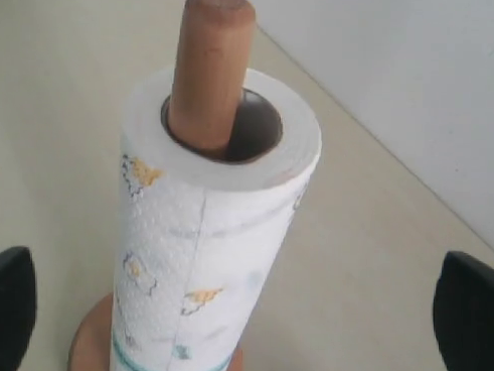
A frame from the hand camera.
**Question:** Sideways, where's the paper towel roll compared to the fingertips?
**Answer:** left 1.2 cm

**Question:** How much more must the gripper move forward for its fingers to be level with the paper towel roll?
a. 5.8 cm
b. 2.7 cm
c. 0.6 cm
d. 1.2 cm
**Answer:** a

